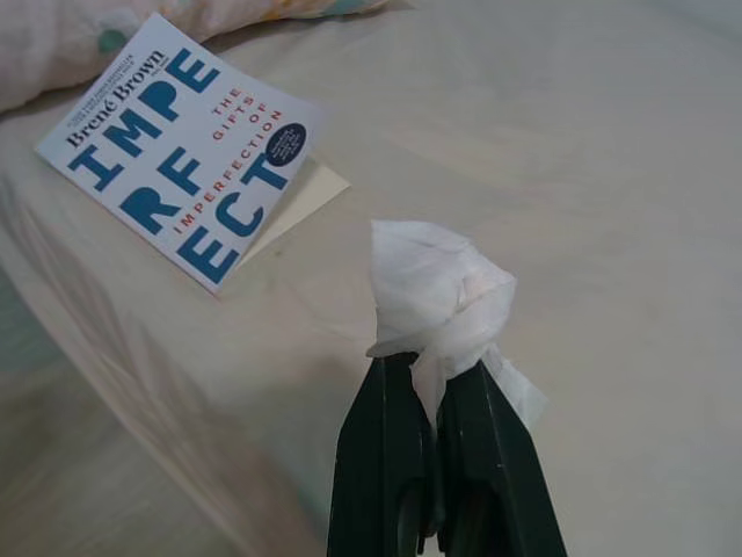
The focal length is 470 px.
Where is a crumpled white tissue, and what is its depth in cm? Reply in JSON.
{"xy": [448, 297], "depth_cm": 8.1}
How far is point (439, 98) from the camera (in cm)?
48.6
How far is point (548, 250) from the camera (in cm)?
36.5
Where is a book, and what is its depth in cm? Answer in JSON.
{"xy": [180, 145], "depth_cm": 32.8}
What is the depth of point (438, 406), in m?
0.07
